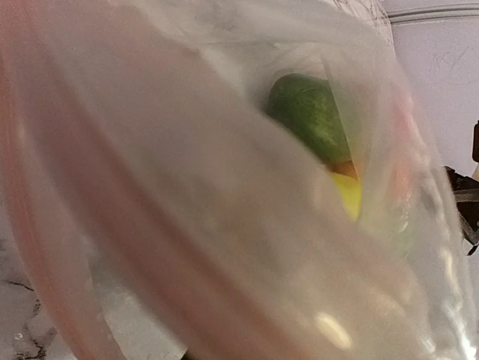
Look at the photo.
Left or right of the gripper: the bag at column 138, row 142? left
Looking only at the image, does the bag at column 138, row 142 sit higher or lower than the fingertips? higher
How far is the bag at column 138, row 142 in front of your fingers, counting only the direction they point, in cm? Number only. 3.5
